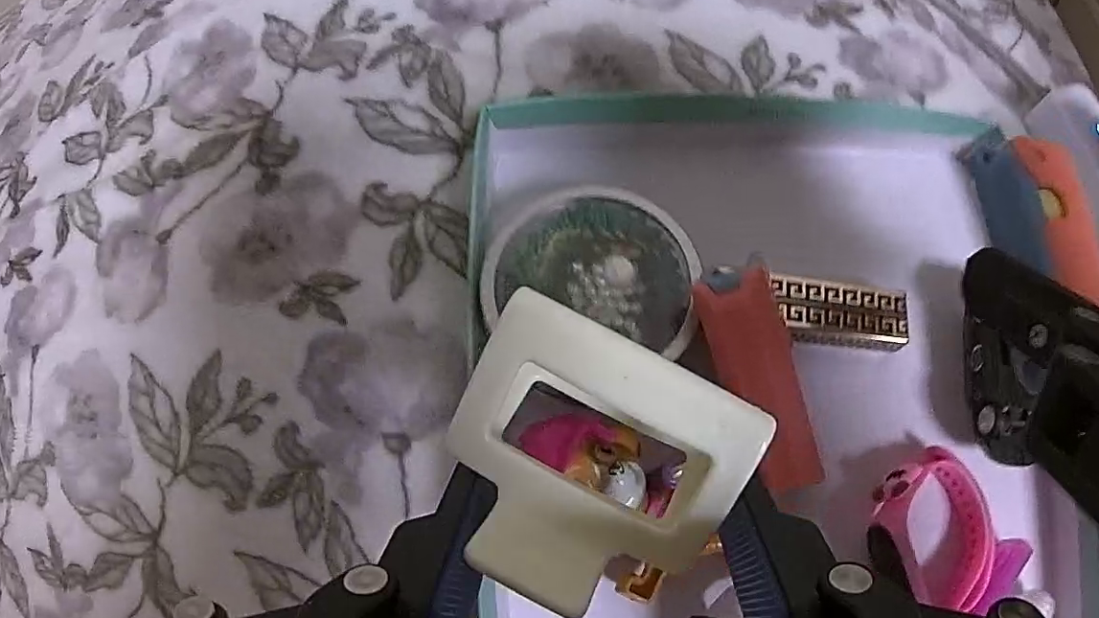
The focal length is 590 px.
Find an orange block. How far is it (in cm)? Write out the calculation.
Pixel: (756, 369)
Edge pixels: (726, 267), (788, 494)
Size in pixels = √((788 - 726)² + (494 - 267)²) = 235 px
Physical size ≈ 6.9 cm
Depth = focal length · physical size / size in pixels = 590 · 6.9 / 235 = 17.3 cm
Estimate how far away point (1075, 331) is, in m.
0.086
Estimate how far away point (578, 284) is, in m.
0.181
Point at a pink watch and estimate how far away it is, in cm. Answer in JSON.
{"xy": [938, 522], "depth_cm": 18.7}
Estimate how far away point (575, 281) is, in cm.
18.2
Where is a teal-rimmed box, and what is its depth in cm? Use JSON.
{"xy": [477, 196], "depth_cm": 19.3}
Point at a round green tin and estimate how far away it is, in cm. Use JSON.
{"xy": [593, 273], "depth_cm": 18.3}
